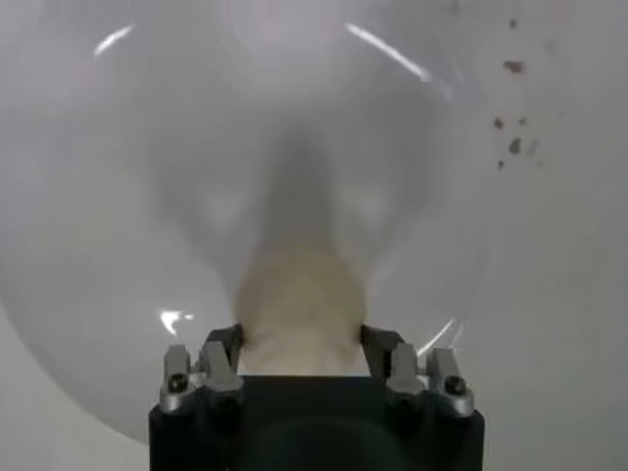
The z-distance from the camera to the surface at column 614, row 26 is 301 millimeters.
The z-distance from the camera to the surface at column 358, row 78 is 267 millimeters.
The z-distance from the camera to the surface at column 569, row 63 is 297 millimeters.
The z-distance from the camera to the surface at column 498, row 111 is 291 millimeters.
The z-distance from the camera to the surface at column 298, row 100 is 264 millimeters.
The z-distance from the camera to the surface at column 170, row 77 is 251 millimeters.
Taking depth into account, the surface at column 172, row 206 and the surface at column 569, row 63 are 280 millimeters apart.
